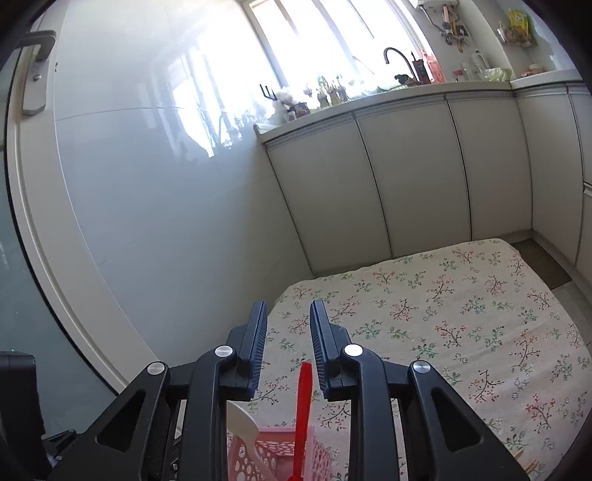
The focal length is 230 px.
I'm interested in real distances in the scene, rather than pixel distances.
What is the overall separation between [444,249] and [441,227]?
0.481m

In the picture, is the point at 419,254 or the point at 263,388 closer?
the point at 263,388

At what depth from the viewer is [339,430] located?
8.34 inches

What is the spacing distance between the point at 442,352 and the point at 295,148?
874mm

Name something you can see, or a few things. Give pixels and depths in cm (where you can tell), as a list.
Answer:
- spoon (240,421): 14.9 cm
- red fork (303,403)
- basket (273,455)

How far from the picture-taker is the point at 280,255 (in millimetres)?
880

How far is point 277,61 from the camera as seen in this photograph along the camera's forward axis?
123.5 cm

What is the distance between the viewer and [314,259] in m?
1.094

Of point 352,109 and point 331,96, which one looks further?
point 331,96

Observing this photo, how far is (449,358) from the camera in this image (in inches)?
9.27

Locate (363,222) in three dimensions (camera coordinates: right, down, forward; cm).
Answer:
(31.5, -11.6, 92.9)

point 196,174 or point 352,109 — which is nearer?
point 196,174

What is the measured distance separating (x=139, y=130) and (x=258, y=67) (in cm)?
106.3

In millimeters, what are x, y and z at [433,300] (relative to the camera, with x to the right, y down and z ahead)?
(263, 92, 349)

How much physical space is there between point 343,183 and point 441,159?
0.429 metres

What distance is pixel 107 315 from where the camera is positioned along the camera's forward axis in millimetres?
196

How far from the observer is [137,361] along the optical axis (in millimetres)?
214

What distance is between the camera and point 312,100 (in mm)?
1251
